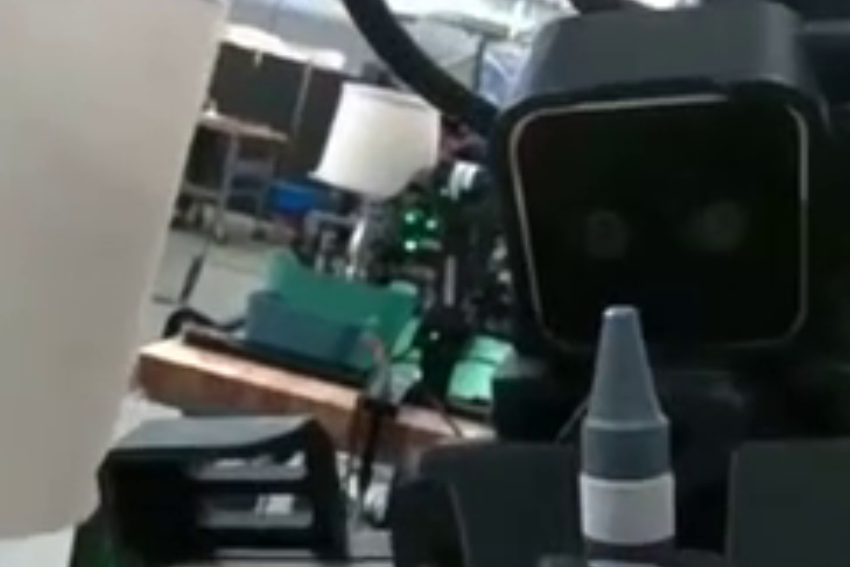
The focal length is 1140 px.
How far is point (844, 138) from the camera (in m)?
0.18
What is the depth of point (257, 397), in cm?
166.8
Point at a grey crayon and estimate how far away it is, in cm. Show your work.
Pixel: (624, 537)
Endpoints: (626, 309), (626, 558)
Apparent span = 558 - 309 = 249 px
Actual span: about 2.3 cm
Depth = focal length * actual span / apparent span = 1140 * 2.3 / 249 = 10.5 cm
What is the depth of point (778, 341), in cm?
18.1
